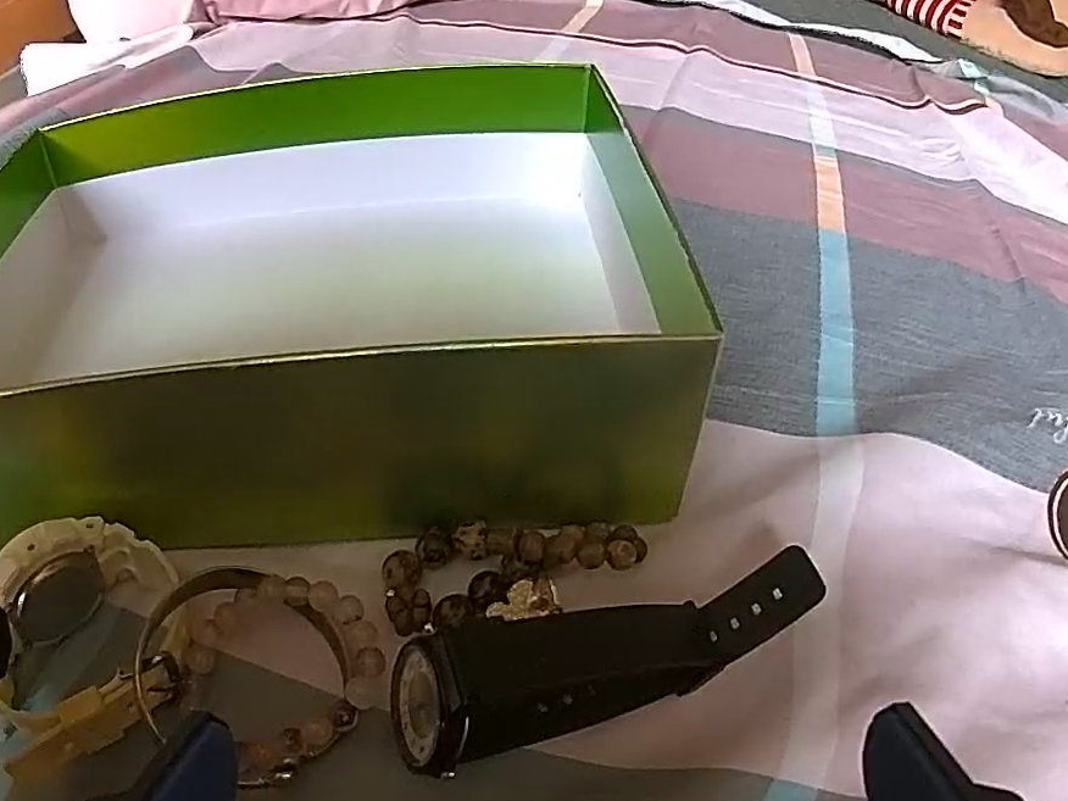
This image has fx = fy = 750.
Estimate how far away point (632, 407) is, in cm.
18.8
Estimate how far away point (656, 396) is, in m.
0.186
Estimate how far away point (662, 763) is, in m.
0.181
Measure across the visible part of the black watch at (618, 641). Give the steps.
Physical size ≈ 11.3 cm
Edge pixels: (392, 720), (817, 572)
Apparent size = √((817 − 392)² + (720 − 572)²) = 450 px
